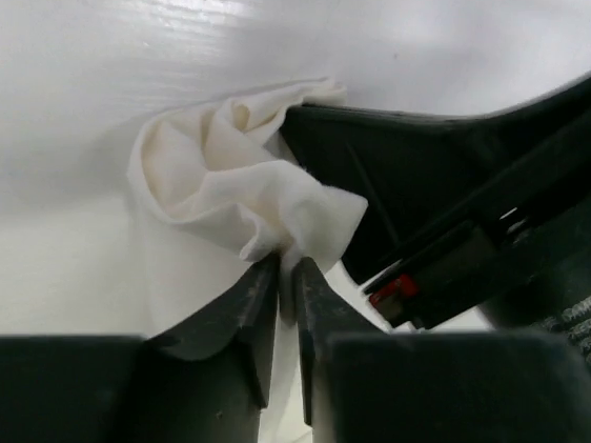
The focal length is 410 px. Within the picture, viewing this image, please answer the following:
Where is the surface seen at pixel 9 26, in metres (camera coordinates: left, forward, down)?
(0.088, 0.126, -0.060)

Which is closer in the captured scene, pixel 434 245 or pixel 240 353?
pixel 240 353

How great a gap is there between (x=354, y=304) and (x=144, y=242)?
15.3 cm

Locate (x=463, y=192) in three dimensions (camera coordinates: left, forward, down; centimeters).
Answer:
(-5.1, 12.4, -0.9)

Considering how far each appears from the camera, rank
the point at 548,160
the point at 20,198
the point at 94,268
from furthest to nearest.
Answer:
the point at 94,268 > the point at 20,198 > the point at 548,160

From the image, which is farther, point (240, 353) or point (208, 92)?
point (208, 92)

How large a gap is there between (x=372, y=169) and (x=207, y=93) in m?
0.074

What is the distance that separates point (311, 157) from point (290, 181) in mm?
30

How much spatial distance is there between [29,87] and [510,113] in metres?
0.148

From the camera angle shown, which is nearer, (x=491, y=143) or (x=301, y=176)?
(x=491, y=143)

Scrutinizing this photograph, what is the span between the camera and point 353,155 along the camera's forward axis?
5.98 inches

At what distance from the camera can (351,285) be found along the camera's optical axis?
0.268 m

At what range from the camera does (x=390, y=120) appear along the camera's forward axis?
14.0 centimetres

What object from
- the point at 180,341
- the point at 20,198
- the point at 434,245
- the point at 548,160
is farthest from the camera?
the point at 20,198

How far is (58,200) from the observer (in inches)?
6.09

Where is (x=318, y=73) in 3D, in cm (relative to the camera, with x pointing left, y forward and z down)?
(-1.0, 18.7, -6.8)

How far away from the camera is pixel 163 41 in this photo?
149 millimetres

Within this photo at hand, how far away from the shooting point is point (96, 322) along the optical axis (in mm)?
185

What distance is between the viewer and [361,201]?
15.0 centimetres

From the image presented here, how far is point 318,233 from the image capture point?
14.4 centimetres

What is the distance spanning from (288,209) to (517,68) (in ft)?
0.697

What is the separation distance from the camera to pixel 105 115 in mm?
150
